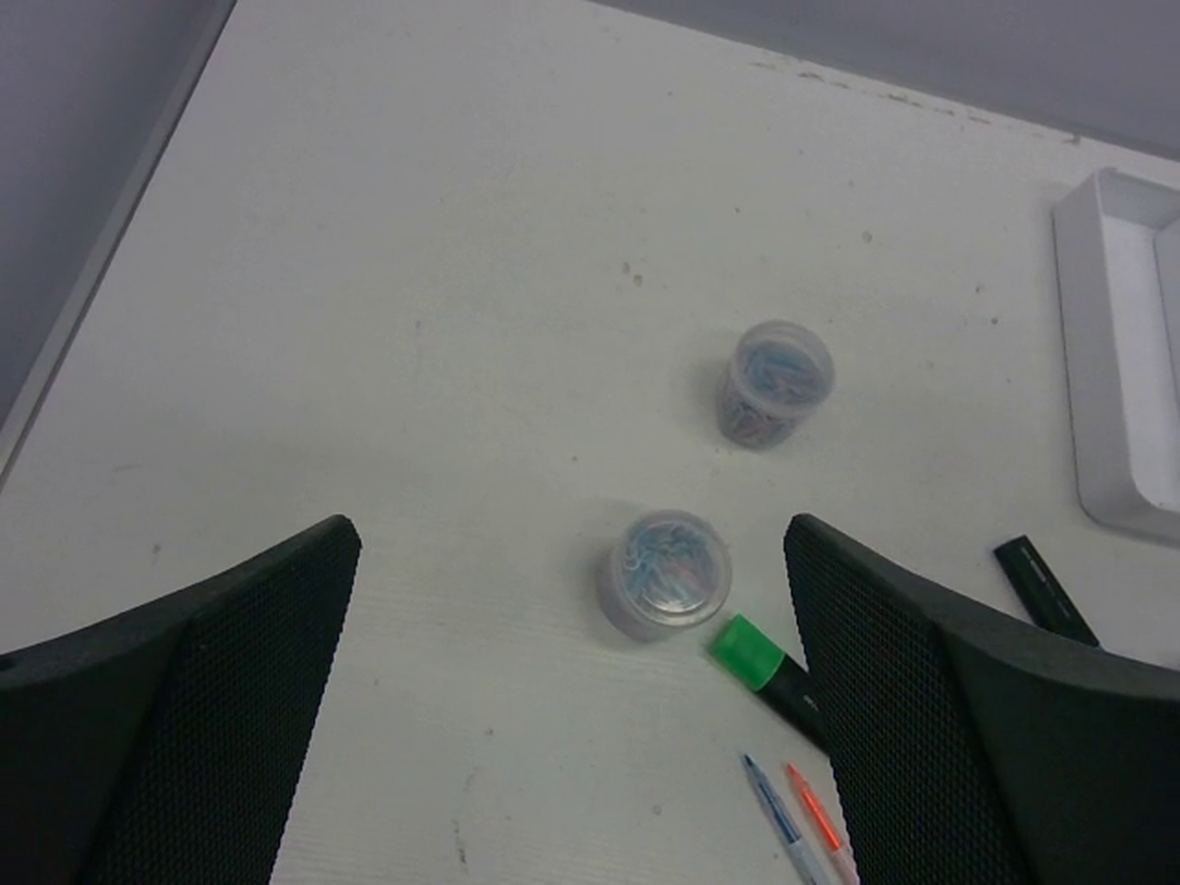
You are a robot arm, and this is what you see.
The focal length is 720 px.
How wide must the gripper open to fit around the green cap? 33 millimeters
Depth of the orange pen from the viewer? 371 millimeters
